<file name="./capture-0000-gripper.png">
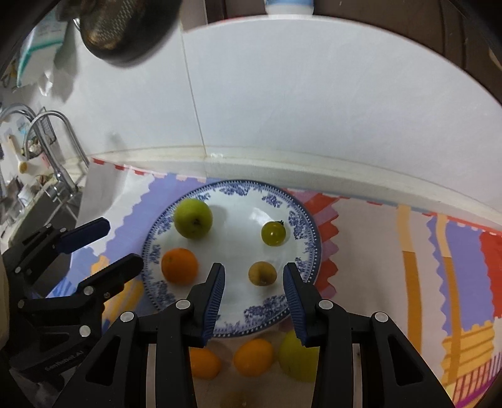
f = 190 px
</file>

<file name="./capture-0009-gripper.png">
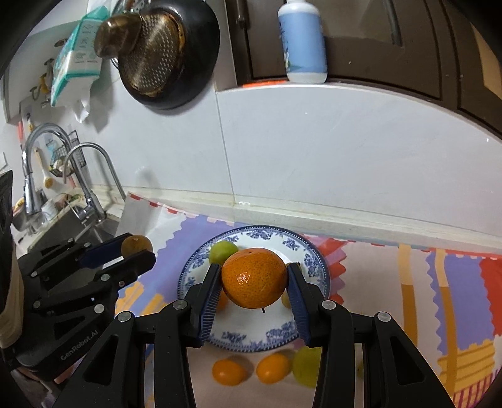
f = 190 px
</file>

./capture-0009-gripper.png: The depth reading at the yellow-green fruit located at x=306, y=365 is 5in.
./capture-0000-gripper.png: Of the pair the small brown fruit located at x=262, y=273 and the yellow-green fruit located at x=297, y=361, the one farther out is the small brown fruit.
